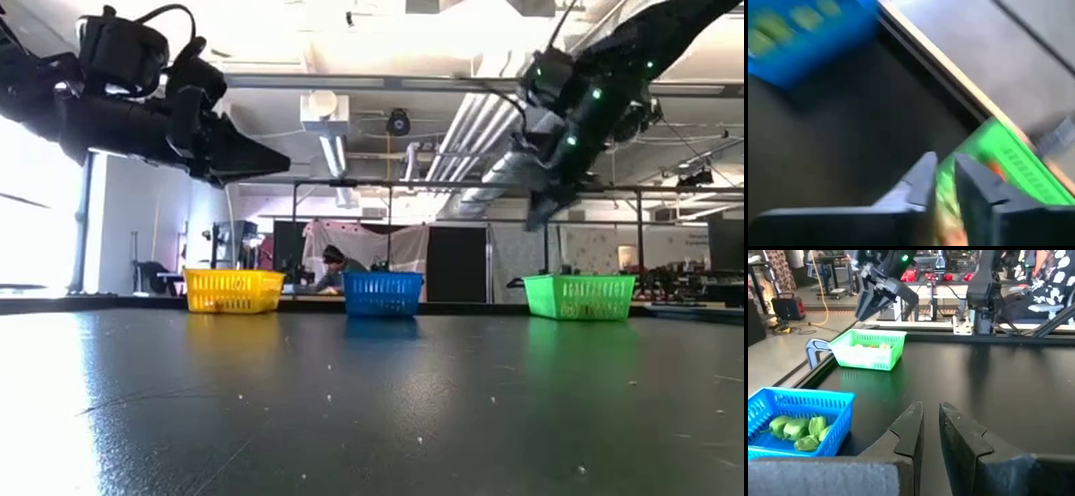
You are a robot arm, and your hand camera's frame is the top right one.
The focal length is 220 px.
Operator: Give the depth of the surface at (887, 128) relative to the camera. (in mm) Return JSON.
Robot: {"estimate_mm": 238}
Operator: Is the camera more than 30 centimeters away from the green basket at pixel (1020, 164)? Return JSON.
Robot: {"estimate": false}
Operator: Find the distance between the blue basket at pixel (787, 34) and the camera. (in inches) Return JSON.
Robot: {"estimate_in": 9.5}
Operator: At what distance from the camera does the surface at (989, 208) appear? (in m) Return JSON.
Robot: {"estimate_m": 0.061}
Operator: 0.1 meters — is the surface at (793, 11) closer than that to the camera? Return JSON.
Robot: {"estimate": false}
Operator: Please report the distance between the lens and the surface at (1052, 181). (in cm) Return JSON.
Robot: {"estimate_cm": 18.8}
